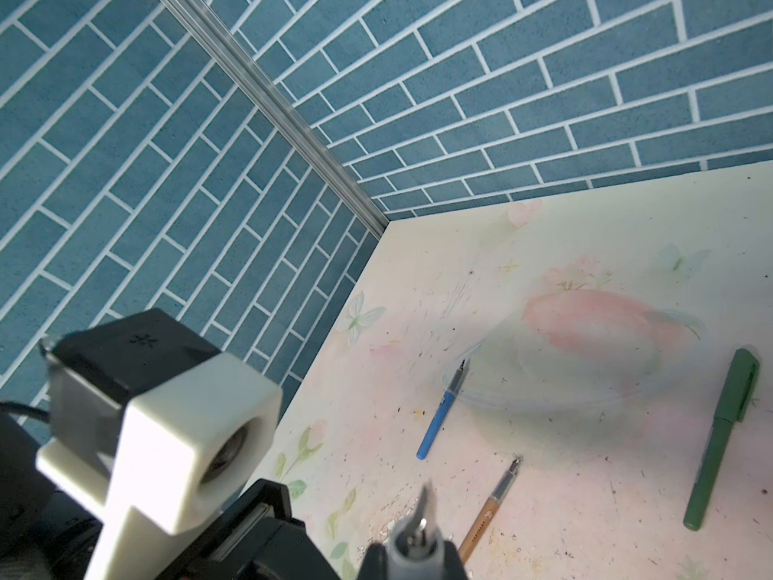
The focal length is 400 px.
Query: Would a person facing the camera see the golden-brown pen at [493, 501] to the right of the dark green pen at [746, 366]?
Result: yes
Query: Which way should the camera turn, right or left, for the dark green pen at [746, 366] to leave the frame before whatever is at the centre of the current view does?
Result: left
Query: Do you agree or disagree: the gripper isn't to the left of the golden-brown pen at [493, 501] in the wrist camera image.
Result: disagree
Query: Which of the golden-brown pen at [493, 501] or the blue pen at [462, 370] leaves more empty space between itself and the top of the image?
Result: the golden-brown pen
